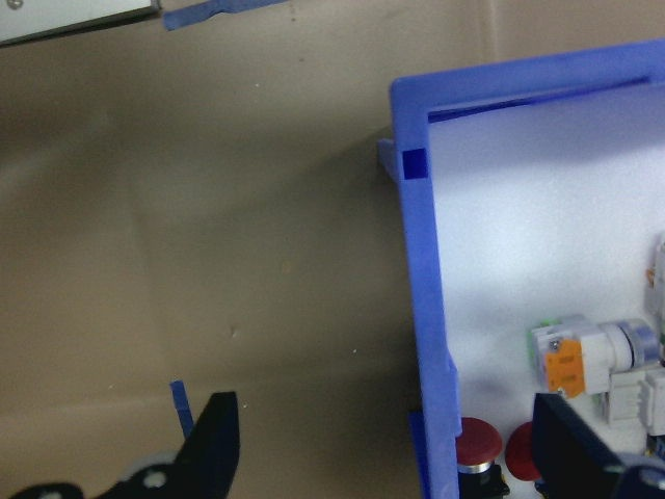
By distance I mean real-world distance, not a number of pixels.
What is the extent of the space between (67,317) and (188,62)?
0.195 metres

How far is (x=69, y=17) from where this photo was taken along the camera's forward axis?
0.952ft

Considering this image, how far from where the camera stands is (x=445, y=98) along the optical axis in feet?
0.536

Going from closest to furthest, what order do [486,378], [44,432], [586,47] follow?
[586,47] < [486,378] < [44,432]

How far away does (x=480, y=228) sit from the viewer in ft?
0.995

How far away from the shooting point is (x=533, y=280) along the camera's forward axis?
0.309 m

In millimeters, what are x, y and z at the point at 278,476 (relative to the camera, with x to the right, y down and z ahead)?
(-44, 171, 362)

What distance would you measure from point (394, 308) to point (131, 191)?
0.192 metres

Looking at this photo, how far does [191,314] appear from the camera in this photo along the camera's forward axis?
335 millimetres

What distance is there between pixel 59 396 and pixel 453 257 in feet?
0.985

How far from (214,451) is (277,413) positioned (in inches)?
9.51

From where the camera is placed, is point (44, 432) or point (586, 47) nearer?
point (586, 47)

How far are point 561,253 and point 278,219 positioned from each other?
0.183 m

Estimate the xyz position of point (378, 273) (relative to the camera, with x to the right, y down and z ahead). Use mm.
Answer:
(28, 16, 324)

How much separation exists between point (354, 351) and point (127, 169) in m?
0.196

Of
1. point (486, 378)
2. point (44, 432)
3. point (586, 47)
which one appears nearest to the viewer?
point (586, 47)

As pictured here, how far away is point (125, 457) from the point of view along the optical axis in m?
0.362

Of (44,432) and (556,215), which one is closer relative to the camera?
(556,215)

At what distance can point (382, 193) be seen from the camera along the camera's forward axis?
31.2cm

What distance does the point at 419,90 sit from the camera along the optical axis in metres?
0.163

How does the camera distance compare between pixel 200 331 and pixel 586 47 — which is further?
pixel 200 331

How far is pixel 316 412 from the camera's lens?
0.349 m

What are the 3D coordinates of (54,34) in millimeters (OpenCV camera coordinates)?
(-175, -134, 298)
